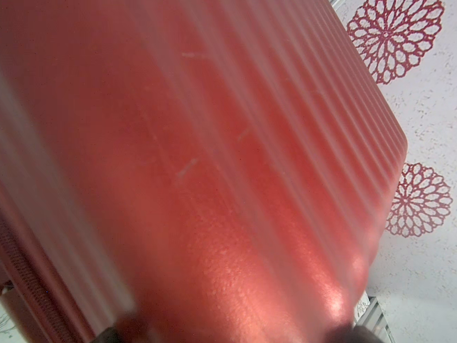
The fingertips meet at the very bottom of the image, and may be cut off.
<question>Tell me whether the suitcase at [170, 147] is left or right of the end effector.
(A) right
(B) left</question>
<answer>B</answer>
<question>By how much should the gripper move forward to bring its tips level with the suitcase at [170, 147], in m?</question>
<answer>0.009 meters</answer>
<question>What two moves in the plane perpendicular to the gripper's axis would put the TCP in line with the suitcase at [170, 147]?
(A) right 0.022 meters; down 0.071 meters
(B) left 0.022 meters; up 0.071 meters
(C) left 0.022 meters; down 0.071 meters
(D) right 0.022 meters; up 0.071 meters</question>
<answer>B</answer>
